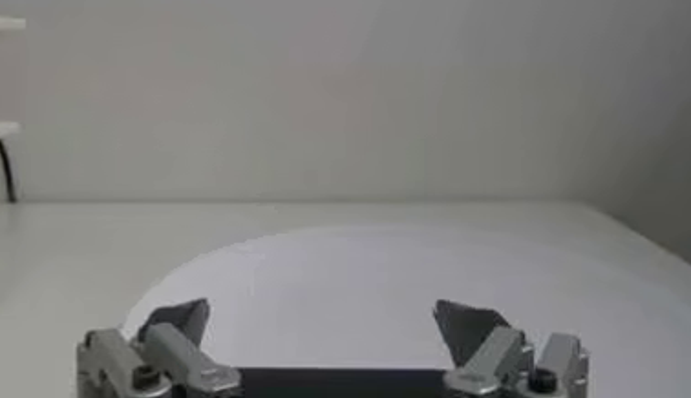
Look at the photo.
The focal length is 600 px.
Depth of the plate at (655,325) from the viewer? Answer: 367 mm
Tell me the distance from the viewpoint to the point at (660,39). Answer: 662 mm
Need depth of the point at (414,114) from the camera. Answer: 657 mm
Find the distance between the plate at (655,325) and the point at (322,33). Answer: 409 mm
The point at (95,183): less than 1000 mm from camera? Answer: yes
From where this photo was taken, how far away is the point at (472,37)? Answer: 641 mm
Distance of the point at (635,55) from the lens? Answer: 665 mm
